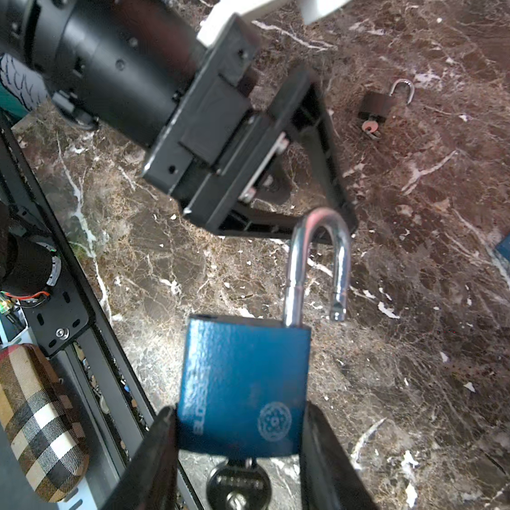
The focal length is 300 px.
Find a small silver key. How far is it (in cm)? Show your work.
Position in the image: (237, 486)
Opposite edges: (206, 484), (271, 484)
Size in pixels = 271 − 206 = 65 px
Real size ≈ 1.8 cm
Depth = focal length × real size / size in pixels = 300 × 1.8 / 65 = 8.3 cm
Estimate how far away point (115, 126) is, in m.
0.136
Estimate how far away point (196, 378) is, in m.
0.087
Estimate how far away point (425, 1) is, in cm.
38.9
